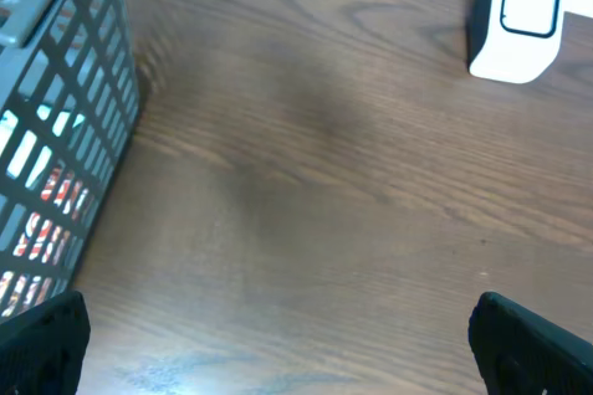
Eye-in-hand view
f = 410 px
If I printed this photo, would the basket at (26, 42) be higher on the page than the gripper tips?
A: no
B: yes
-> B
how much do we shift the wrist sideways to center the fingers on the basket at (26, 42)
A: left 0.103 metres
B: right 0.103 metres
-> A
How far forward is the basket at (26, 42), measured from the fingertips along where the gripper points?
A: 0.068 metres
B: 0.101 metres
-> B
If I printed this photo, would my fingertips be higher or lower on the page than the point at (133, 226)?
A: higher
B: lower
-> B
